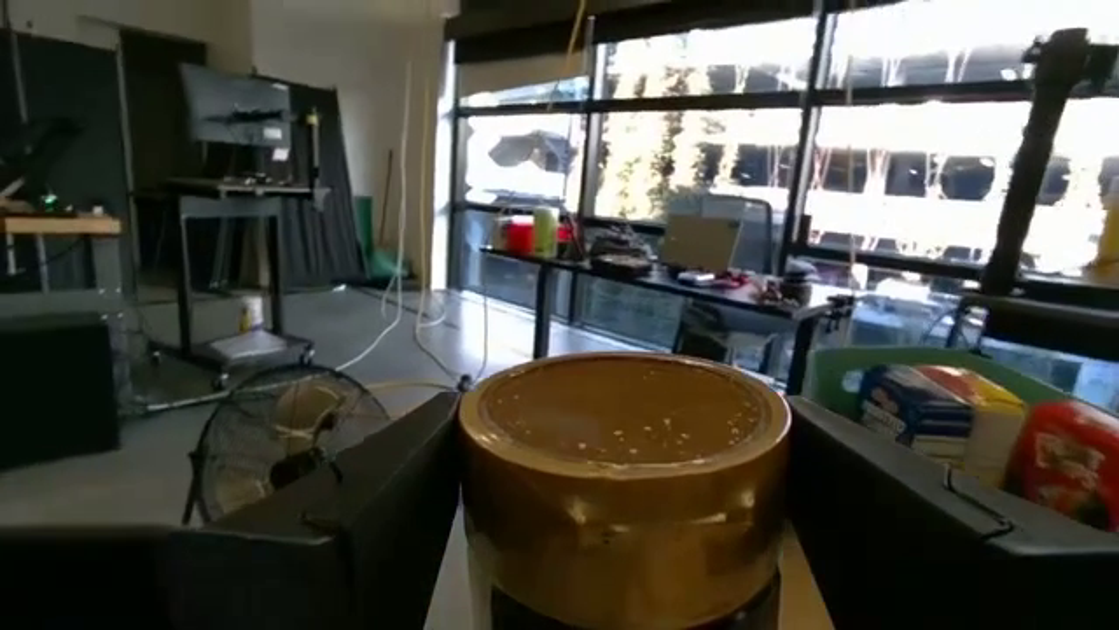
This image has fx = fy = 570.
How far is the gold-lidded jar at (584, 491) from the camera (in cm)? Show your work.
Actual size ≈ 4.8 cm
Endpoints: (464, 491), (782, 491)
Size in the image = 782 − 464 = 318 px
Depth = focal length × actual size / size in the image = 570 × 4.8 / 318 = 8.6 cm
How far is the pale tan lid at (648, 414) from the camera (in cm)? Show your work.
Actual size ≈ 5.3 cm
Endpoints: (460, 414), (787, 414)
Size in the image = 787 − 460 = 327 px
Depth = focal length × actual size / size in the image = 570 × 5.3 / 327 = 9.2 cm
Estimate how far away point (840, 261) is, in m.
3.152
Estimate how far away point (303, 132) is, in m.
3.087
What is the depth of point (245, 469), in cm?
147.6
